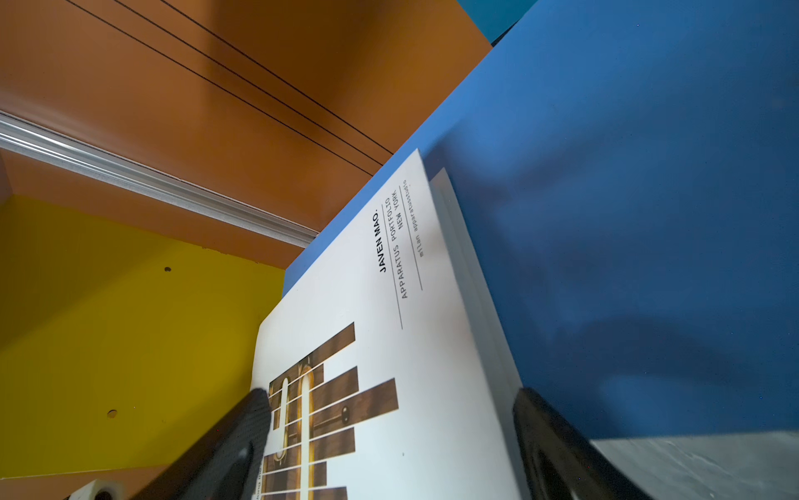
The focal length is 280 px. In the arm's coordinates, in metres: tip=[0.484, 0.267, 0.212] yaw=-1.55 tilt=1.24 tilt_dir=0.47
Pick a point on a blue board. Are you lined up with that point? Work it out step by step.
Blue board: pixel (614, 141)
Spot straight below the gripper: (444, 405)
Gap right in the image ≈ 0.083 m
Gap up in the image ≈ 0.082 m
Image right, in the arm's axes = (cos(yaw), sin(yaw)) = (cos(-1.55), sin(-1.55)) = (0.021, -1.000)
Image up, in the arm's axes = (-sin(yaw), cos(yaw)) = (1.000, 0.021)
Move = gap right * image right + gap up * image up = 0.083 * (0.021, -1.000) + 0.082 * (1.000, 0.021) = (0.084, -0.081) m
Target = tip + move = (0.484, 0.267) + (0.084, -0.081) = (0.568, 0.186) m
Distance to move = sqrt(0.084^2 + (-0.081)^2) = 0.117 m
Lined up (within 0.02 m)? 0.117 >= 0.02, so no
